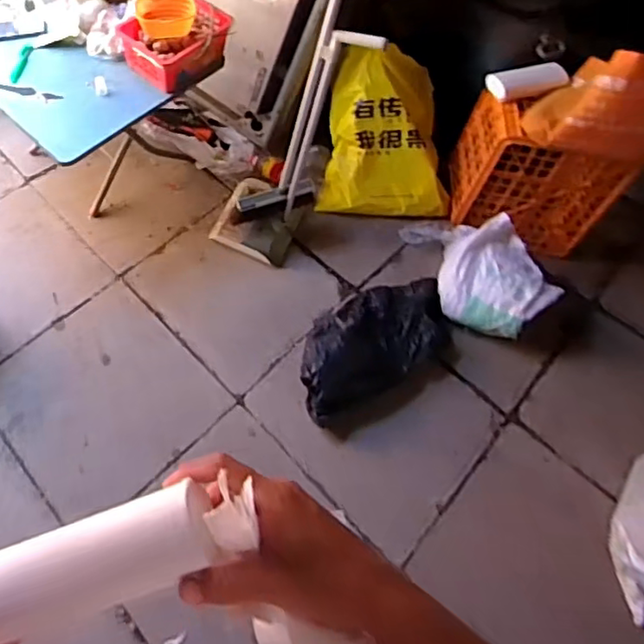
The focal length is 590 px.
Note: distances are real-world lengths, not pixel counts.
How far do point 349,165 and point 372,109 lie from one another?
20.9 cm

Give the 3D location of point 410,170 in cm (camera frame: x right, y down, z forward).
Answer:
(29.4, -53.6, 208.9)

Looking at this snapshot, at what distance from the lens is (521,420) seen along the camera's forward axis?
1.875 metres

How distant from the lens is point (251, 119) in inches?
81.72

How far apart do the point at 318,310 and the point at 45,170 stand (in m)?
1.073

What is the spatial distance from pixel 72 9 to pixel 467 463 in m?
1.706

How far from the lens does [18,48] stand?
59.91 inches

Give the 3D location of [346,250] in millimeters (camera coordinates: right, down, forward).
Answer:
(70, -258, 2091)

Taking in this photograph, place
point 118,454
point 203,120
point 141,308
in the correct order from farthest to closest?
point 203,120 → point 141,308 → point 118,454

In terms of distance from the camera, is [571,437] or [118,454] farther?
[571,437]

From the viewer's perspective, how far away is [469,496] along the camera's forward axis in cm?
172.8

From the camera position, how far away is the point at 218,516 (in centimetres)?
42.2

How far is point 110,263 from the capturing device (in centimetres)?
179.4

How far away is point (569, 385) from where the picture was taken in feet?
6.450

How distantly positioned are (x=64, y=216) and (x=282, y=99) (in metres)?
0.876

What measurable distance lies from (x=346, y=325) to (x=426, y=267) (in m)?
0.434

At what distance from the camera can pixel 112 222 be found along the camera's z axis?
1885 mm

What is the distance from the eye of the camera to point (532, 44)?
2.139 meters

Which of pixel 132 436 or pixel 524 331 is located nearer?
pixel 132 436

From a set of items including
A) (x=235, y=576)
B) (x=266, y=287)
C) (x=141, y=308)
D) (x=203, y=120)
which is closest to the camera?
(x=235, y=576)

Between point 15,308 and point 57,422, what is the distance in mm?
383

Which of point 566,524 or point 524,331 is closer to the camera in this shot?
point 566,524

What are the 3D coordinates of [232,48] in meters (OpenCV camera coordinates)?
(-0.308, -0.961, 1.925)
